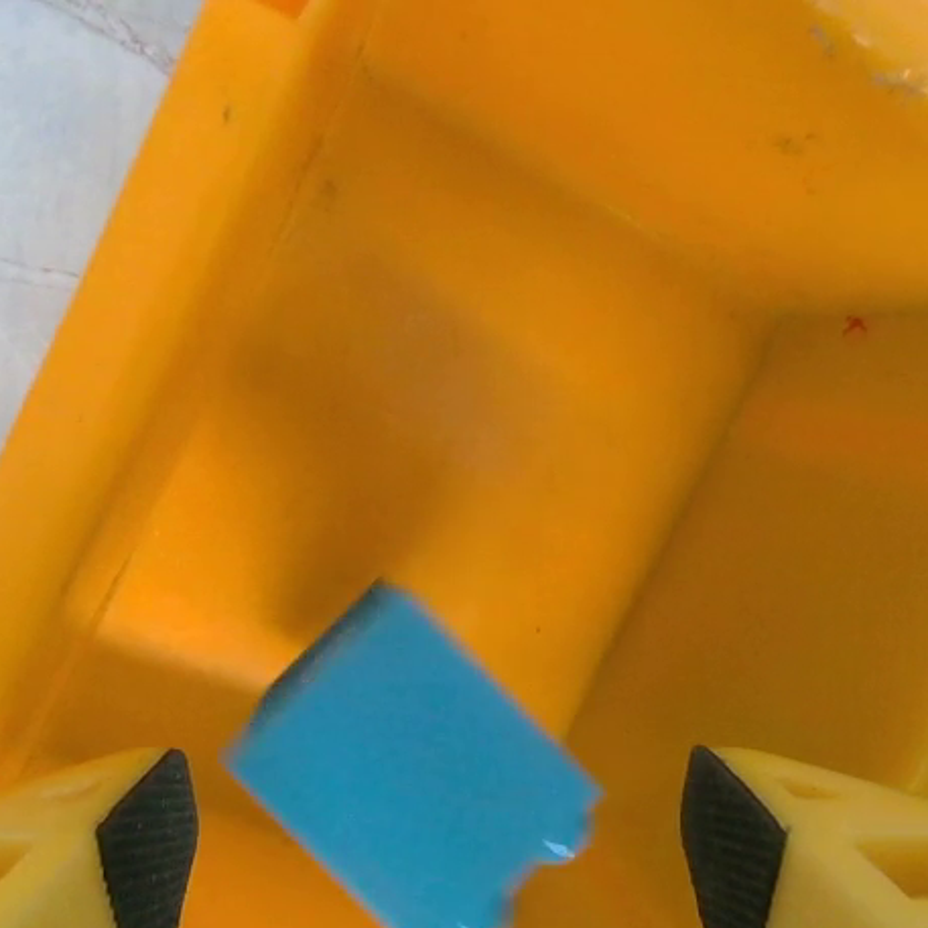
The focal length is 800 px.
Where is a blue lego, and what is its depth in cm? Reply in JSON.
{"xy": [384, 750], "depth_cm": 11.0}
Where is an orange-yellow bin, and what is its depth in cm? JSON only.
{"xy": [644, 329], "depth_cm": 15.9}
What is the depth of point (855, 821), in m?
0.069
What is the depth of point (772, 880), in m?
0.070
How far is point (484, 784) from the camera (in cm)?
10.9
